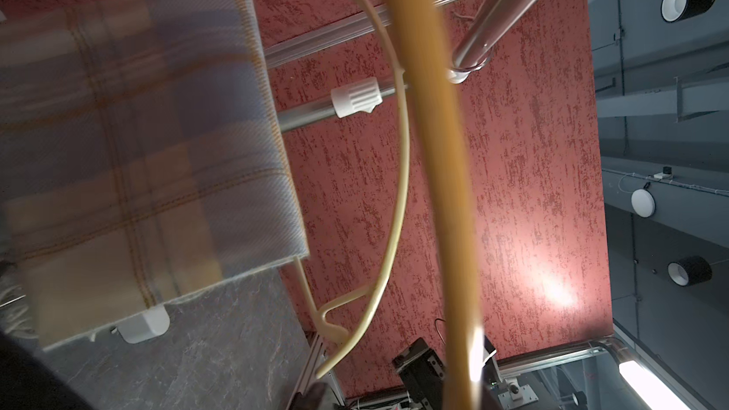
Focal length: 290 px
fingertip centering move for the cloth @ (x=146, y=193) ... Left by 19.4 centimeters, up by 0.8 centimeters.
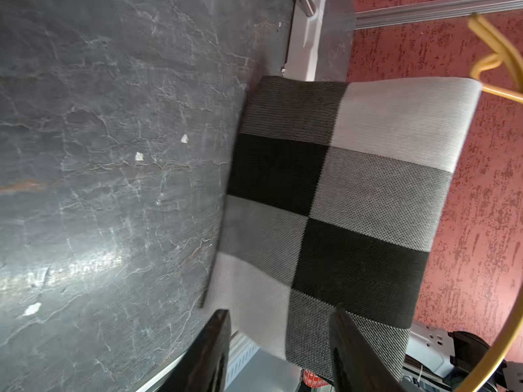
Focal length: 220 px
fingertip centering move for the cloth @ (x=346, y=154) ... Right by 6.8 centimeters, up by 1.9 centimeters.
